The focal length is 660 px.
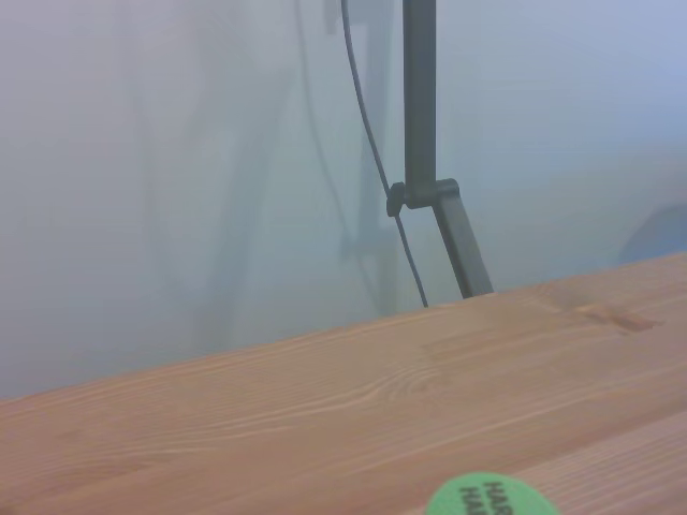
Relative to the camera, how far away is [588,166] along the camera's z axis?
102.7 cm

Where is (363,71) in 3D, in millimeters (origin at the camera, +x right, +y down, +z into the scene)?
(26, -231, 805)

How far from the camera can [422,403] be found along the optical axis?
0.430m

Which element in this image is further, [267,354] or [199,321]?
[199,321]

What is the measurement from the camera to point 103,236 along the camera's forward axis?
0.761 m

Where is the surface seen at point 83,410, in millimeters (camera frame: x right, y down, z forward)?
(-161, 93, 414)

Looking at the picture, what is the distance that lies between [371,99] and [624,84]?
412 mm

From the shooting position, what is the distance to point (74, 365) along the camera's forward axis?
0.815 m

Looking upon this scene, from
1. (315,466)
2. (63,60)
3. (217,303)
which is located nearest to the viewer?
(315,466)

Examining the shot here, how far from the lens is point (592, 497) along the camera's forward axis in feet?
1.234

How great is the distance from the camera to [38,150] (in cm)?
69.4

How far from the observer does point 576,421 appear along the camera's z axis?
16.76 inches

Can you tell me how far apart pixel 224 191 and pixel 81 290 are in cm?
20.3

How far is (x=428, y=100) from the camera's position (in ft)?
2.160

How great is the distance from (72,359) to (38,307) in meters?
0.085

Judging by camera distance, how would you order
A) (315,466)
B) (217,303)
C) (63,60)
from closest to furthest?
(315,466) < (63,60) < (217,303)

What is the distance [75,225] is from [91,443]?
1.342 ft

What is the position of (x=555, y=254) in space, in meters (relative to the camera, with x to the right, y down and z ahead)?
(0.350, -0.010, 1.086)

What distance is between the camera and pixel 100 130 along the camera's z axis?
2.329 ft

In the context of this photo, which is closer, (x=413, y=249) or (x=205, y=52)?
(x=205, y=52)

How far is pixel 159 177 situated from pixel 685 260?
0.554 metres

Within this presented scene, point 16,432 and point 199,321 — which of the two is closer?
point 16,432

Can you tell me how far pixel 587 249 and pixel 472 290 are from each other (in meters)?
0.590
